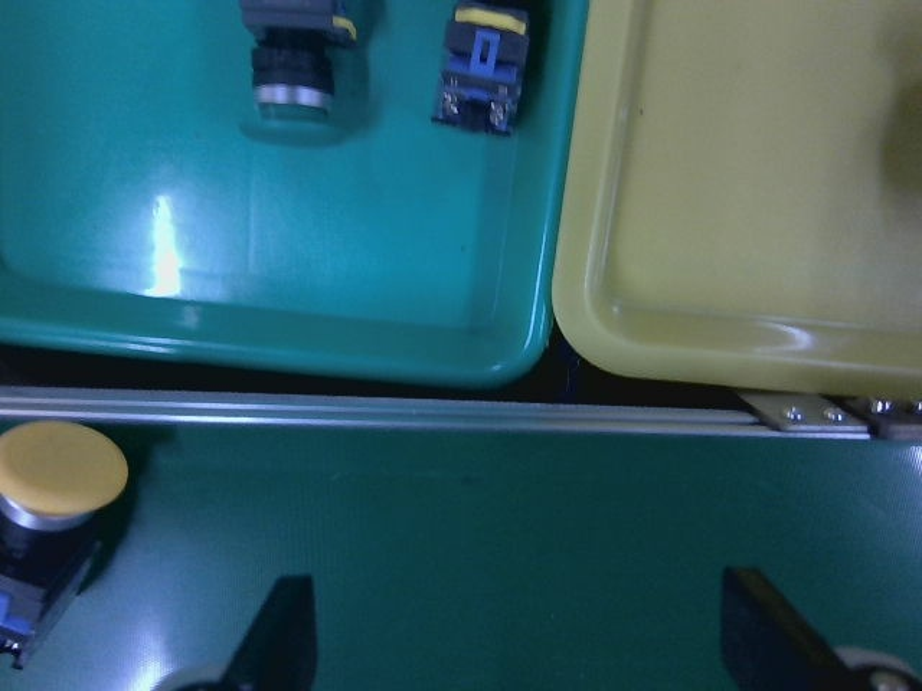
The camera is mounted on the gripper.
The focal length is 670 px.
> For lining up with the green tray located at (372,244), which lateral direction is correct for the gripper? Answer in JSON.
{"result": "left"}
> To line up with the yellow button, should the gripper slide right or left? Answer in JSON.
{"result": "left"}
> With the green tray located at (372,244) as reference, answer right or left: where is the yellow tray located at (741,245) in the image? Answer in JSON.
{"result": "right"}
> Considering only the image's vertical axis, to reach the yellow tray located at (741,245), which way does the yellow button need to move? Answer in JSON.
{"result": "up"}
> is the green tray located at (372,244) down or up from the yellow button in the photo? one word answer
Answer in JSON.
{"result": "up"}
